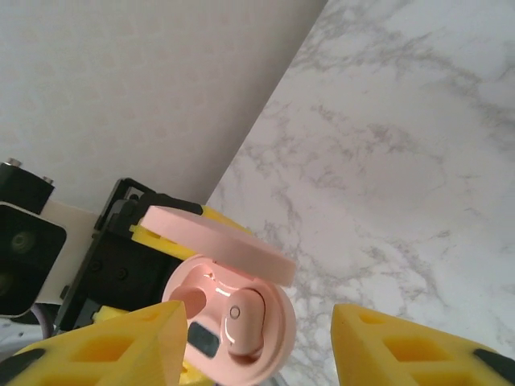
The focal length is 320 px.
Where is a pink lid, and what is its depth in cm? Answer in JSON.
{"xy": [226, 244], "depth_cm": 8.9}
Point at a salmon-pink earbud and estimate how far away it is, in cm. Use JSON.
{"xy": [244, 315], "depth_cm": 10.6}
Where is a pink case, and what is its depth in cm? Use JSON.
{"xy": [233, 261], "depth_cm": 9.0}
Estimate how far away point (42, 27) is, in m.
0.501
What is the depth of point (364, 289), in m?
0.396
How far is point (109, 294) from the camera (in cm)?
16.6
